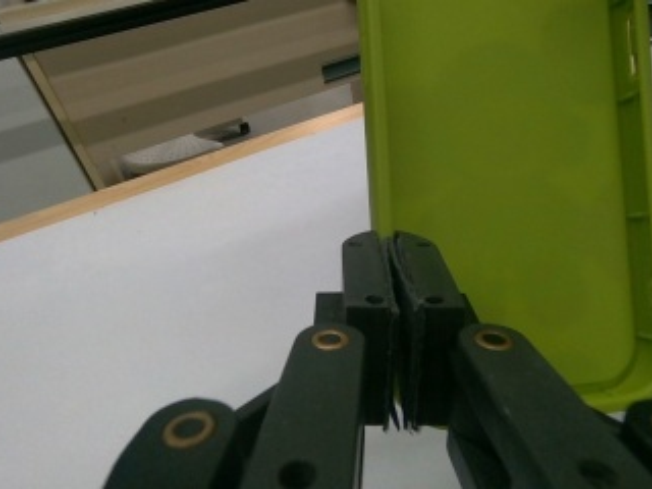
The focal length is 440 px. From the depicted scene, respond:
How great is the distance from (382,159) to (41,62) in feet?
4.56

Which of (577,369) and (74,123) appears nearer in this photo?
(577,369)

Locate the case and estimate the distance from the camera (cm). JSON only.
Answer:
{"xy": [508, 153], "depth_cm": 13.6}

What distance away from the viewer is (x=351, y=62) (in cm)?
150.9

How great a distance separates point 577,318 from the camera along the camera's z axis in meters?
0.14

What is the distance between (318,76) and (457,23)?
1.45 meters

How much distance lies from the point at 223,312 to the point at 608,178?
197 millimetres

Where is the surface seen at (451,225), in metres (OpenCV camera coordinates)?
(0.039, -0.006, 0.136)

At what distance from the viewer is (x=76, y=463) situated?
191 mm

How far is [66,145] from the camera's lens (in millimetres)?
1280

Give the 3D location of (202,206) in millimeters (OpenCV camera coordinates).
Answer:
(-99, -30, 361)

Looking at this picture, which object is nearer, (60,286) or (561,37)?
(561,37)

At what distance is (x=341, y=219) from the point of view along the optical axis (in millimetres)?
308

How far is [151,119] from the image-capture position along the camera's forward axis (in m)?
1.36

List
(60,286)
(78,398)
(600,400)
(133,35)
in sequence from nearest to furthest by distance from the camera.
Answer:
(600,400), (78,398), (60,286), (133,35)

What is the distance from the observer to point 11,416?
0.22m

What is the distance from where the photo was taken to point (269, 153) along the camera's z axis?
1.381 feet

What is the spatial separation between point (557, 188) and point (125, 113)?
55.38 inches
